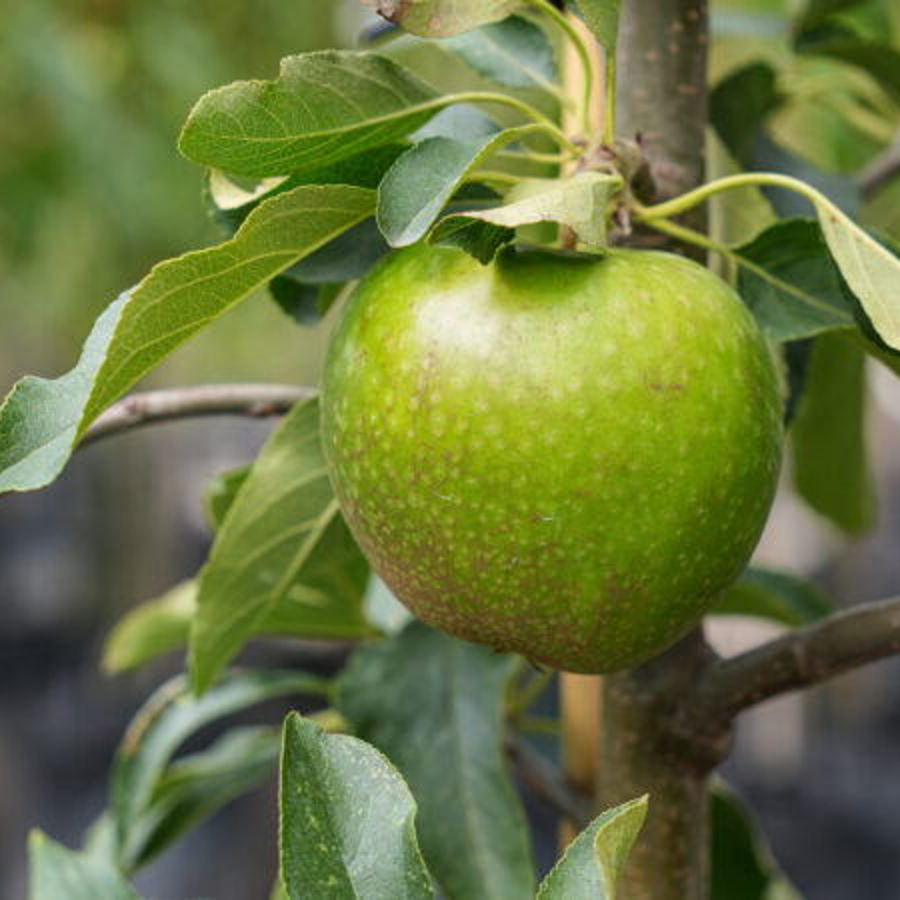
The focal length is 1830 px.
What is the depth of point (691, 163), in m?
0.360
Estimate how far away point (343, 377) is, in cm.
32.1
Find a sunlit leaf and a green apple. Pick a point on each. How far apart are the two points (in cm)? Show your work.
Sunlit leaf: at (309, 115), depth ≈ 31.9 cm
Green apple: at (551, 447), depth ≈ 30.2 cm
Difference in the image plane ≈ 7.1 cm
Depth difference = 31.9 - 30.2 = 1.7 cm
Straight-line distance = √(difference in the image plane² + depth difference²) = √(7.1² + 1.7²) = 7.3 cm
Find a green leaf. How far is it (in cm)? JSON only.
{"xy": [279, 555], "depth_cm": 37.6}
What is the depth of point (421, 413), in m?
0.307
